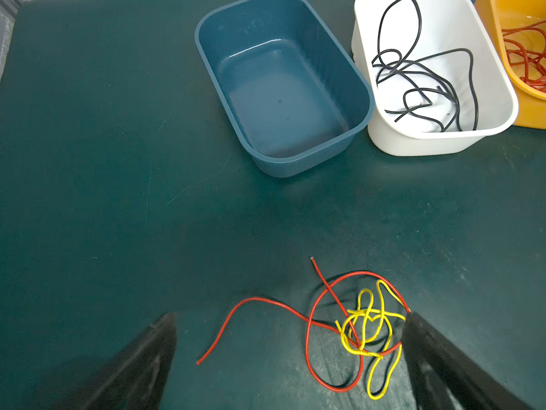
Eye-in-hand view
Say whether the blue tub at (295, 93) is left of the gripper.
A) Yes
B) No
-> B)
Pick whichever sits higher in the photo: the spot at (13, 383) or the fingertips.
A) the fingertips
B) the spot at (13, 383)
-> A)
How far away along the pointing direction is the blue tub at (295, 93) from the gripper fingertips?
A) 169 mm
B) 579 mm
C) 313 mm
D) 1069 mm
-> C)
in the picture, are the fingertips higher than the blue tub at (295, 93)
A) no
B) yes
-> A)
